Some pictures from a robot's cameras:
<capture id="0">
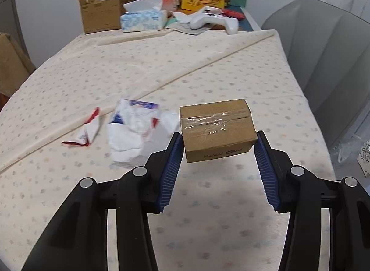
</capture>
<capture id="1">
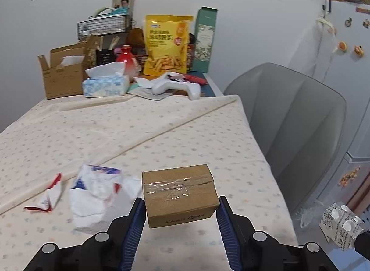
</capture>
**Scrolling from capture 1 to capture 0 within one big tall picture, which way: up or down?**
down

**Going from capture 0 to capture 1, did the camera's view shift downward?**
no

